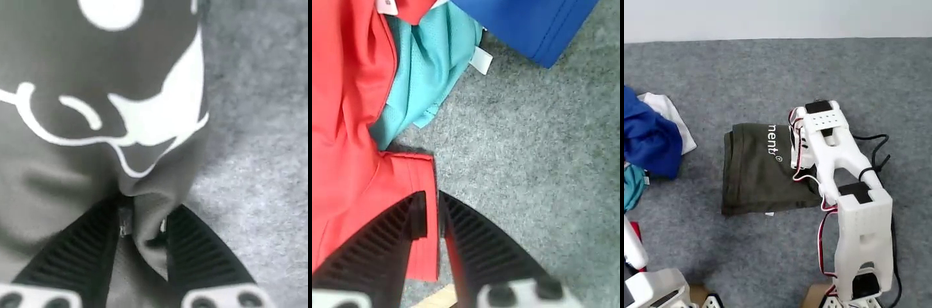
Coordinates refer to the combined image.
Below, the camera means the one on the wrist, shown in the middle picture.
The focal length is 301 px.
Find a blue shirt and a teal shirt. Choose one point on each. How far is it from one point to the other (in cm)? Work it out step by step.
Blue shirt: at (531, 14), depth ≈ 16.7 cm
Teal shirt: at (430, 62), depth ≈ 17.2 cm
Difference in the image plane ≈ 6.1 cm
Depth difference = 17.2 − 16.7 = 0.5 cm
Total distance = √(difference in the image plane² + depth difference²) = √(6.1² + 0.5²) = 6.1 cm
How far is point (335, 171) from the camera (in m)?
0.19
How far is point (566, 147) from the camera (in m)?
0.21
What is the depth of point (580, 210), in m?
0.23
